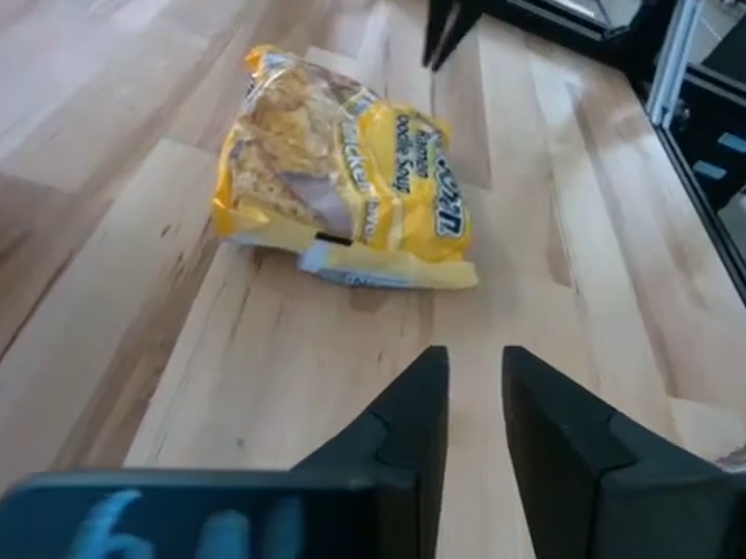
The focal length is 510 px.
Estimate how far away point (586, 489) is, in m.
0.063
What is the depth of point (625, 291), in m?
0.294
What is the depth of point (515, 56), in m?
0.475
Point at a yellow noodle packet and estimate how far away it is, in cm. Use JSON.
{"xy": [342, 171], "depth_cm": 20.3}
